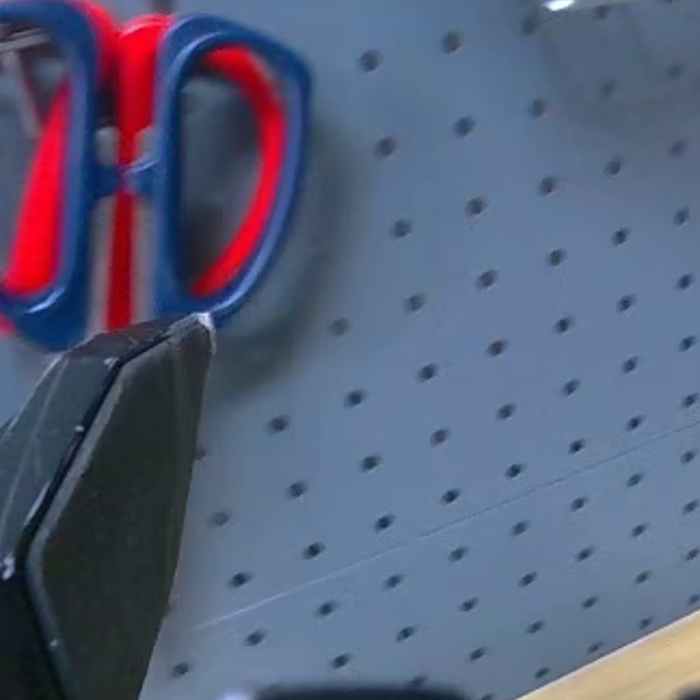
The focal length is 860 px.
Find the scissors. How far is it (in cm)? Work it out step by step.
Position in the image: (111, 145)
Opposite edges: (53, 349), (114, 22)
Span in pixels = √((114 − 53)² + (349 − 22)²) = 333 px
True span ≈ 7.7 cm
Distance from the camera = focal length × true span / span in pixels = 860 × 7.7 / 333 = 19.9 cm
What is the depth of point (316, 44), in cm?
22.1
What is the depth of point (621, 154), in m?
0.27
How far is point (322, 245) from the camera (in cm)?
24.1
